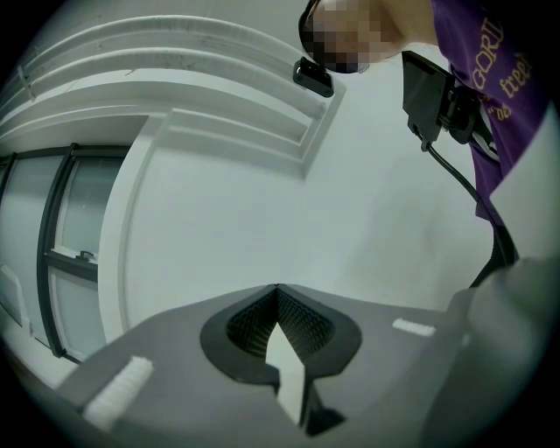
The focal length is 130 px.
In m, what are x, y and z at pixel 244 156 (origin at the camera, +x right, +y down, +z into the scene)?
(-0.208, -0.400, 0.728)

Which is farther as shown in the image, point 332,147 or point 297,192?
point 297,192

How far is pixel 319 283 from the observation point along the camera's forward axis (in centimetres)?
67.2

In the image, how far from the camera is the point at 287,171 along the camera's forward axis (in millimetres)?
860

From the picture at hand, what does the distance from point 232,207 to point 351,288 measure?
678mm

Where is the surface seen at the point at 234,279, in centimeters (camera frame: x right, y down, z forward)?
(-20.7, 26.7, 57.0)

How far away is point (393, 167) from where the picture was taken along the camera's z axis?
15.73 inches

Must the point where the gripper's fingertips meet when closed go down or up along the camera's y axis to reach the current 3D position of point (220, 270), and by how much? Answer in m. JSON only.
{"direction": "down", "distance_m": 0.166}

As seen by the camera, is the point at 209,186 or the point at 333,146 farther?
the point at 333,146

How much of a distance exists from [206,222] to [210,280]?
263 millimetres

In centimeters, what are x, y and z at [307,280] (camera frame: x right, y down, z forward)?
(17.3, 35.4, 75.7)

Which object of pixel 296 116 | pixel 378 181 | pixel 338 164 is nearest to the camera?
pixel 378 181

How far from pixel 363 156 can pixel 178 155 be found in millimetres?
921

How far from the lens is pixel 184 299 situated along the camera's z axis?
0.445 metres

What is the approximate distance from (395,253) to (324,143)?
2.399 feet

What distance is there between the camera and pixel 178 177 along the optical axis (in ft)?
1.752

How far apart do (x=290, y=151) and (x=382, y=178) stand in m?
0.683

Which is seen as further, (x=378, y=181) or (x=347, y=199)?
(x=347, y=199)

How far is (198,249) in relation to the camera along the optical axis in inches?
20.64

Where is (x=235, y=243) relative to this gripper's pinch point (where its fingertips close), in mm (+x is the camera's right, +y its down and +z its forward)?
(-216, 48, 499)

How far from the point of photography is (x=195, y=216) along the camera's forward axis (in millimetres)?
546

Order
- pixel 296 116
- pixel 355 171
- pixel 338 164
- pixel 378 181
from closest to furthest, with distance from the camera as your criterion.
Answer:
pixel 378 181
pixel 355 171
pixel 338 164
pixel 296 116

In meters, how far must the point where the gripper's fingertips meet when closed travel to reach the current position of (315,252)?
0.670

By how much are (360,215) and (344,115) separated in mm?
615

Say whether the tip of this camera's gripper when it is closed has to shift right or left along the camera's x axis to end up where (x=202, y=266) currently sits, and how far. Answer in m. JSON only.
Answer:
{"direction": "left", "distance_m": 0.346}

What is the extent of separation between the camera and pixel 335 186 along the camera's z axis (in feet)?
2.162

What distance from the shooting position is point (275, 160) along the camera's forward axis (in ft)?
2.725
